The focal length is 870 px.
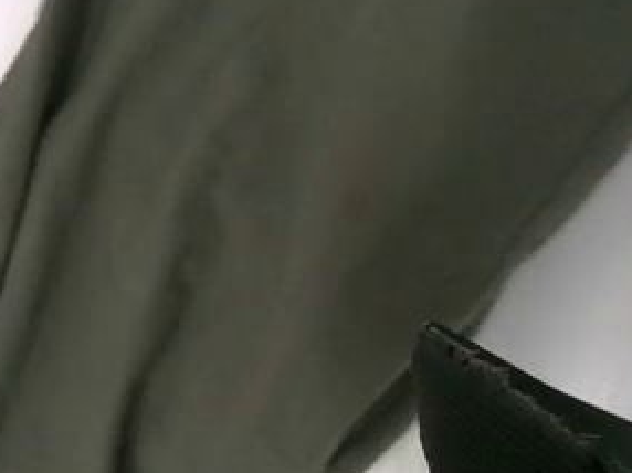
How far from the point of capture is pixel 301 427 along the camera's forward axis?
0.28 meters

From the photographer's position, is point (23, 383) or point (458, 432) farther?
point (23, 383)

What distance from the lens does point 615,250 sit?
0.851ft

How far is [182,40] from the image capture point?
0.31 meters

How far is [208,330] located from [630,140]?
143mm

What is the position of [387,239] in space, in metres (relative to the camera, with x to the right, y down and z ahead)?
(0.021, 0.000, 0.270)

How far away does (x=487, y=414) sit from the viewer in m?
0.12

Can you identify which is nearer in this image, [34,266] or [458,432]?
[458,432]

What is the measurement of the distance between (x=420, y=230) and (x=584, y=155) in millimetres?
49

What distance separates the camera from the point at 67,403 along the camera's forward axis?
1.033 ft

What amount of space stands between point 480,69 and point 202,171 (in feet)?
0.33

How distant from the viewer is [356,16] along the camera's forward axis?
281 millimetres

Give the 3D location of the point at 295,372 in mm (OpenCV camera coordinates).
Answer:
(-7, 43, 280)

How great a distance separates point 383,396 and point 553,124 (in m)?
0.09

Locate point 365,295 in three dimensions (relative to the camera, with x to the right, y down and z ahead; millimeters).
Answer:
(15, 17, 273)

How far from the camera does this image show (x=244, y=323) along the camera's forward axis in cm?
29.1

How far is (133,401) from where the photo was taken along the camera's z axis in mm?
305

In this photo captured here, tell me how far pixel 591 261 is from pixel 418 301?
5.0 cm

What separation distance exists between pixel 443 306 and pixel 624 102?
7.4 centimetres

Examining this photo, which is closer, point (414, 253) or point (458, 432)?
point (458, 432)

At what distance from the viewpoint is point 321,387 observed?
0.28 meters
